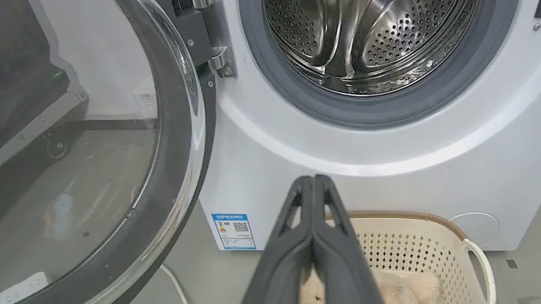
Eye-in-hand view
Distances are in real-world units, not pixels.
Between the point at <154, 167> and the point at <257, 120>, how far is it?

around 186 mm

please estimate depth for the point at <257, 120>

around 515 mm

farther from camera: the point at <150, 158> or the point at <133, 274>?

the point at <150, 158>

